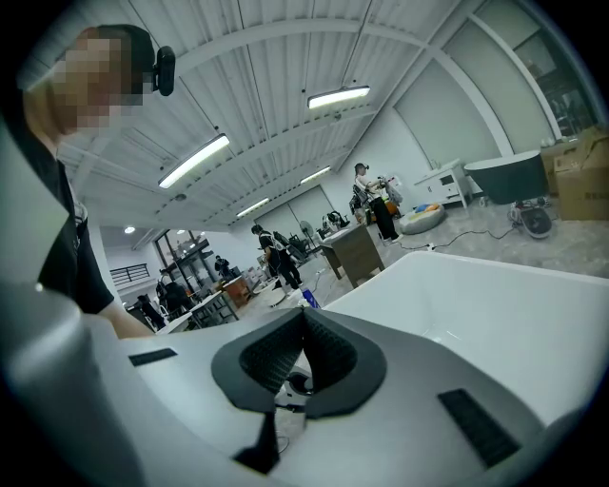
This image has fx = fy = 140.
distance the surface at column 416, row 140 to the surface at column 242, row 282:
590.7 centimeters.
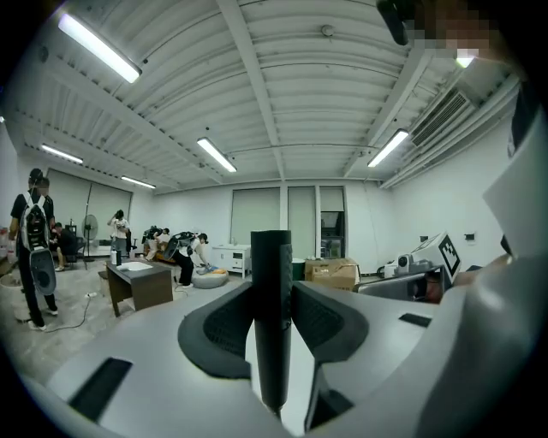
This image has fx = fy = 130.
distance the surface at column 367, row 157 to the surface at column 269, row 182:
272.5 centimeters.
